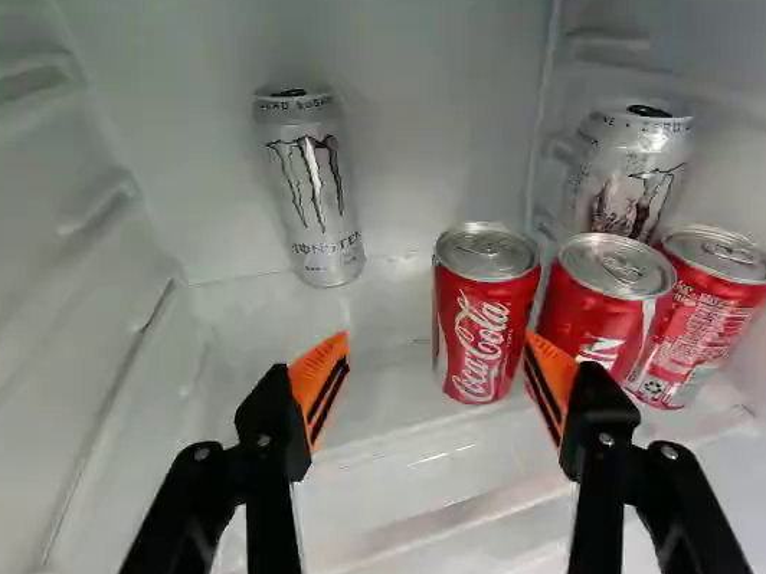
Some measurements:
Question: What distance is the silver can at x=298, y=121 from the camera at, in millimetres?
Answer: That's 230 millimetres.

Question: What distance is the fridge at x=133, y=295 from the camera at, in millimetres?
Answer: That's 261 millimetres.

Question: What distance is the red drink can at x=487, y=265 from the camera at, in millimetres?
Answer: That's 173 millimetres.

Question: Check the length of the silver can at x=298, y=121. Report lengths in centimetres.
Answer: 15.8 centimetres end to end.

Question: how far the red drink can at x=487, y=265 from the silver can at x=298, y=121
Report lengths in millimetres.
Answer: approx 165 millimetres

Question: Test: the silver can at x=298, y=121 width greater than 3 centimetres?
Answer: yes

